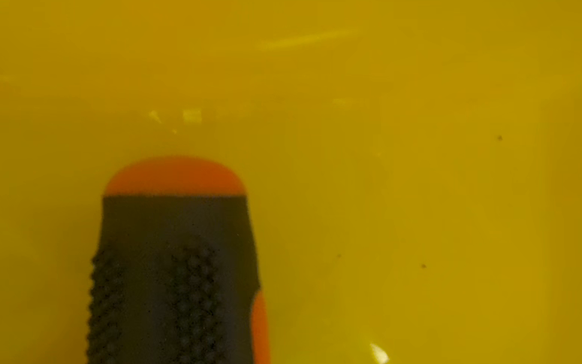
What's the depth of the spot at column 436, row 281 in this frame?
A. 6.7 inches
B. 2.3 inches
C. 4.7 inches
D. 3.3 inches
C
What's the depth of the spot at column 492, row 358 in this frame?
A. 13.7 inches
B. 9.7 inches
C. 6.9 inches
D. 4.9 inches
D
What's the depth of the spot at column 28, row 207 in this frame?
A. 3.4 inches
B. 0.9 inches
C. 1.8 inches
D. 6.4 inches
A
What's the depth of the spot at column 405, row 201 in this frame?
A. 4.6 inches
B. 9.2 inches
A
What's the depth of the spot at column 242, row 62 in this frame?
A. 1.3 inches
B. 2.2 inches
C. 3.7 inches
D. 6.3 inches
C
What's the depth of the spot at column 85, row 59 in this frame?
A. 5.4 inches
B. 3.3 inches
B
